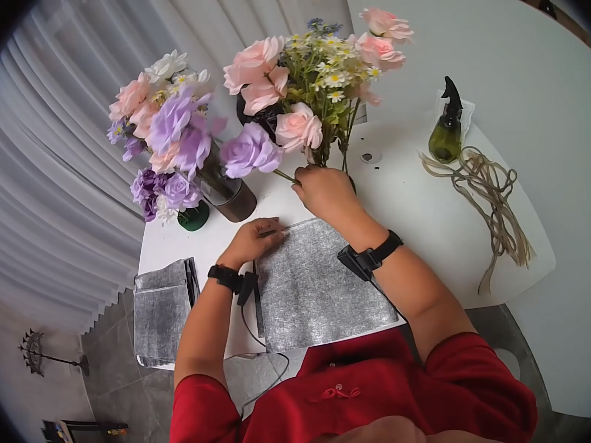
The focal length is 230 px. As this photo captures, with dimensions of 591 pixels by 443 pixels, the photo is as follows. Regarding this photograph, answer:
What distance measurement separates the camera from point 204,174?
17.73 inches

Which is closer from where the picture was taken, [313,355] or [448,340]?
[448,340]

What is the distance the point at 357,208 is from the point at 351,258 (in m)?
0.089

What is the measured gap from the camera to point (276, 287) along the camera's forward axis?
0.461m

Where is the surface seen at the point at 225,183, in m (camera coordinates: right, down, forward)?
(-0.166, -0.089, 0.513)

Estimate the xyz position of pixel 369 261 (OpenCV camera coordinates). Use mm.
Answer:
(115, 62, 339)

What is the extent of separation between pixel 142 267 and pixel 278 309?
0.531 meters

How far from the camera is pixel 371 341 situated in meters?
0.442

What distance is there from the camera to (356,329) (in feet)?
1.245

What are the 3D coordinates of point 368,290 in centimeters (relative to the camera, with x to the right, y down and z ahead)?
(14.0, 13.2, 40.6)

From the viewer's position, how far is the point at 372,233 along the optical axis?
33.1cm

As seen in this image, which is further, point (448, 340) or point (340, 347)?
point (340, 347)

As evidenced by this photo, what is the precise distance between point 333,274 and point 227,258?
0.213 meters

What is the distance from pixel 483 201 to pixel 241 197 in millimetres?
586

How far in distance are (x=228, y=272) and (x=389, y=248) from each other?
0.944ft

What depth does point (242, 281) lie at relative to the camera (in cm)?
43.7

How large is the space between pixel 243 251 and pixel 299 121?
25.9 cm

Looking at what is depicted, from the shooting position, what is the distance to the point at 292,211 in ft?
1.883

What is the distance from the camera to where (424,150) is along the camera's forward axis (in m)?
0.520

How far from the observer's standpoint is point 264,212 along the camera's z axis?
0.581 meters

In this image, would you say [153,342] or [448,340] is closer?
[448,340]
